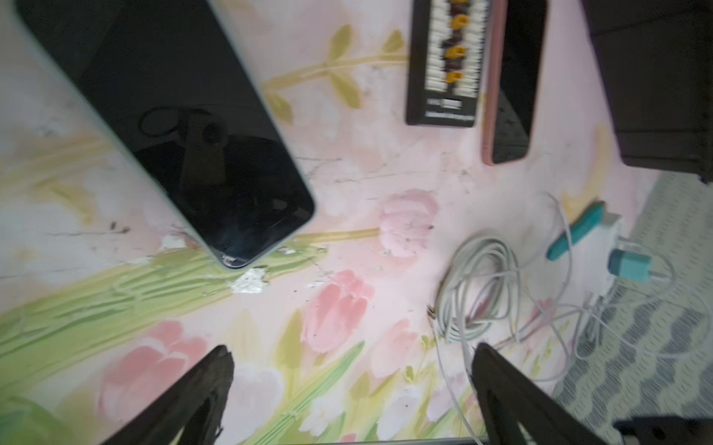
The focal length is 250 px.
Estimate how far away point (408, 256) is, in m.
0.246
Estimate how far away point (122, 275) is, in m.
0.143
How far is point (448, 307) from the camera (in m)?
0.287
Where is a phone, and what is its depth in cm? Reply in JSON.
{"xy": [147, 58], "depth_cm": 12.4}
